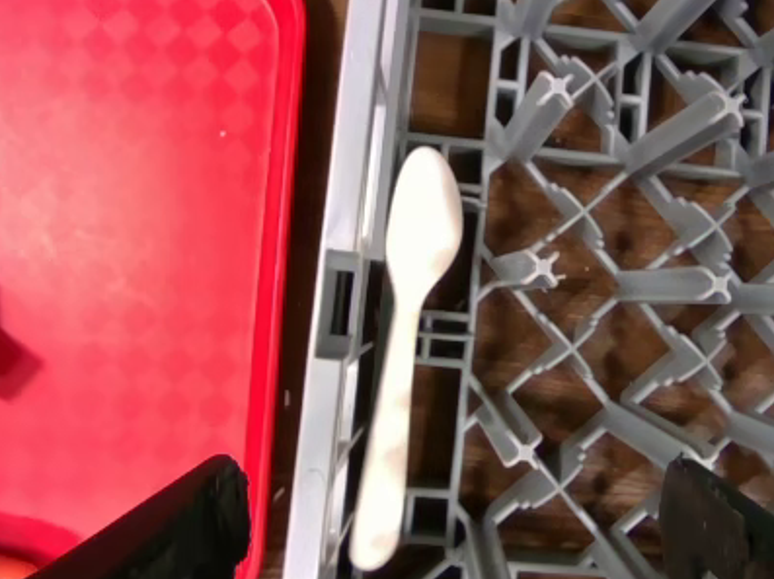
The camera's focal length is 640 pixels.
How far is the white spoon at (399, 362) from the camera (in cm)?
23.9
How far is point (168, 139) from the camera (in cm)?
27.0
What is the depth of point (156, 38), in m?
0.273
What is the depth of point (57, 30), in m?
0.271
